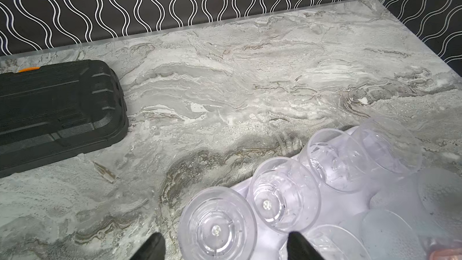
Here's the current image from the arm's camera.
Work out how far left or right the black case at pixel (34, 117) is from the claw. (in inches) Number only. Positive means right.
-10.7
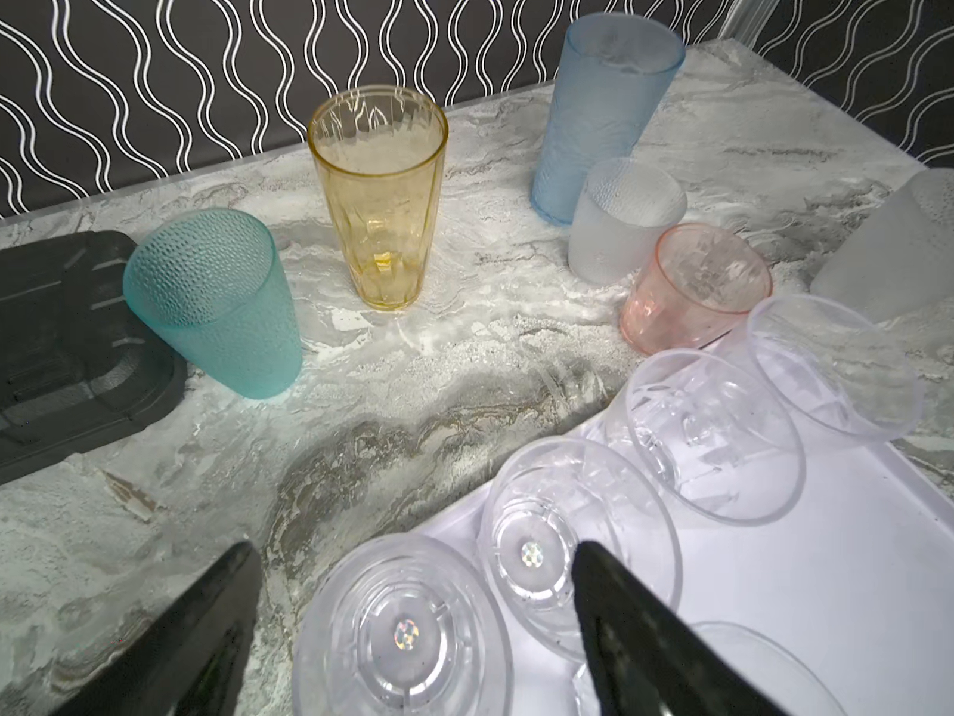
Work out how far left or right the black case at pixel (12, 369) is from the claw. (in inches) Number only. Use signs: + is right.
-9.5
